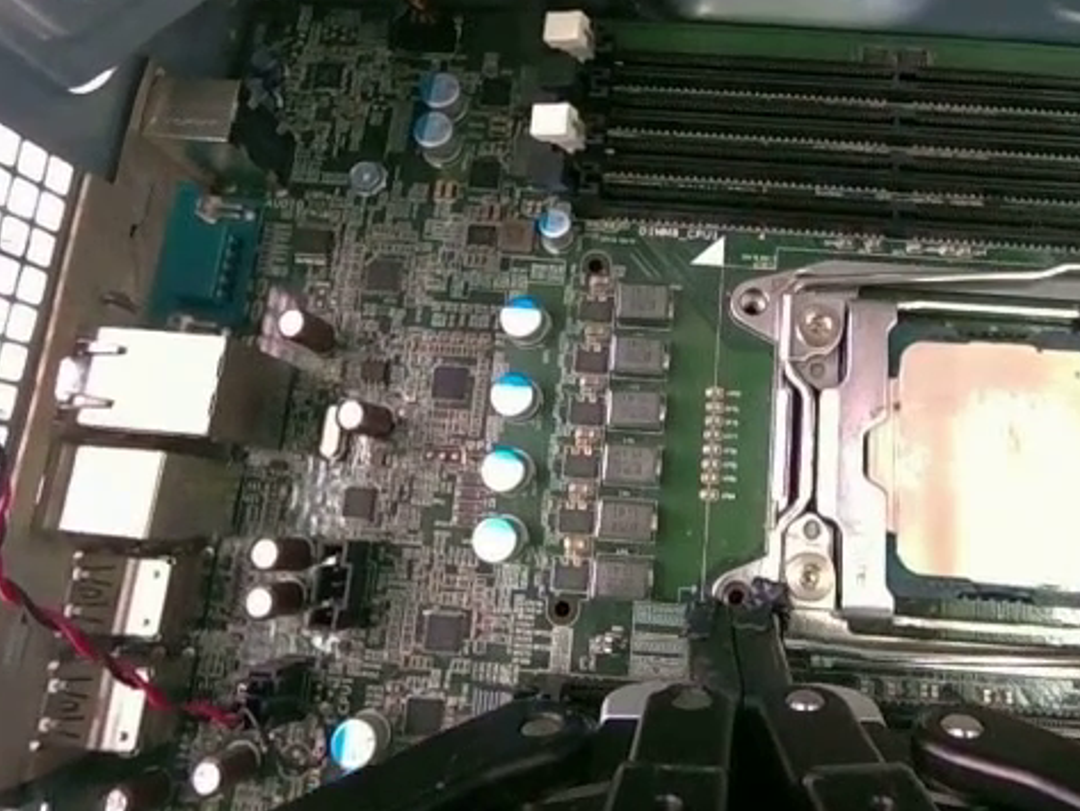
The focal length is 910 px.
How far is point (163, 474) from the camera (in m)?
0.149
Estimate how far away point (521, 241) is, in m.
0.185
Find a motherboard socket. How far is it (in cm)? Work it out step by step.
Location: (989, 469)
Opposite edges: (992, 667), (1017, 272)
Size in pixels = √((1017 - 992)² + (667 - 272)²) = 396 px
Actual size ≈ 7.5 cm
Depth = focal length × actual size / size in pixels = 910 × 7.5 / 396 = 17.2 cm
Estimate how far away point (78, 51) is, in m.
0.140
